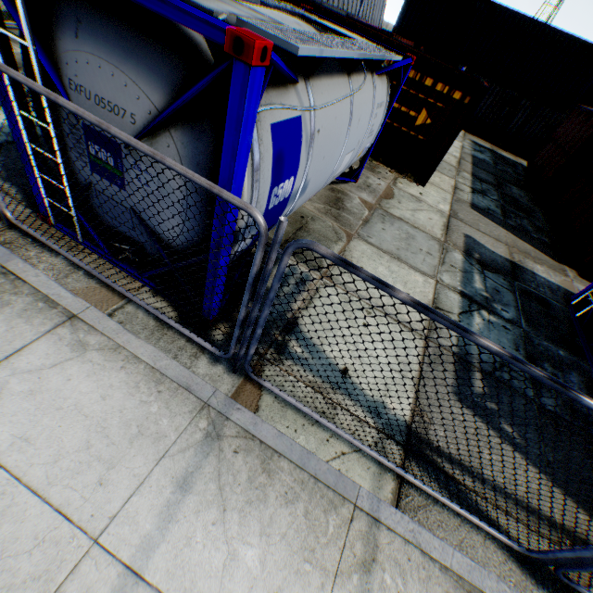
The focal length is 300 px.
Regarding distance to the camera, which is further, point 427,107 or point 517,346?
point 427,107

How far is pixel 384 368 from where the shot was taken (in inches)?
172

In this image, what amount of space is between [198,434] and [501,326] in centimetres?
602

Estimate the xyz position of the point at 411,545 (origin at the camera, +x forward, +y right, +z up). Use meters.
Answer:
(2.96, 1.15, -2.48)

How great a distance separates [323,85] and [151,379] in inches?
166

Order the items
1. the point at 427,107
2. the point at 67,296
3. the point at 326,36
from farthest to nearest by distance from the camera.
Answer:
the point at 427,107 → the point at 326,36 → the point at 67,296

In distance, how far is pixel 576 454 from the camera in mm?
4379

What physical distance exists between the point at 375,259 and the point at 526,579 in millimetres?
4937

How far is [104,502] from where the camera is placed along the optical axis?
248 cm

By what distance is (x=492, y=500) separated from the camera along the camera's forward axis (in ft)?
11.5

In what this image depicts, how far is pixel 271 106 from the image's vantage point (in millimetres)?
2881

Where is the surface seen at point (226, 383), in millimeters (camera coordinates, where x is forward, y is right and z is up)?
(3490, -823, -1020)

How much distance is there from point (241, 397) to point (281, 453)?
0.75 metres

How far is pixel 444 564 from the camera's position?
2.93 metres

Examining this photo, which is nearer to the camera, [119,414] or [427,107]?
[119,414]

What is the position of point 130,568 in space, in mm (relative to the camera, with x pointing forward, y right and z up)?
(2279, -1279, -2091)

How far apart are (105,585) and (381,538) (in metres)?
2.37

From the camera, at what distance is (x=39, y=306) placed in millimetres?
3426

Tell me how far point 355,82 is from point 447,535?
6337 millimetres

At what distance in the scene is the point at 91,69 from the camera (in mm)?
2570

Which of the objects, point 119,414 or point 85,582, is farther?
point 119,414

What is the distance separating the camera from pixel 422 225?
26.7ft

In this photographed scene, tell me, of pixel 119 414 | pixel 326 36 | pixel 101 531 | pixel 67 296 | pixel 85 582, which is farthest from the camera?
pixel 326 36
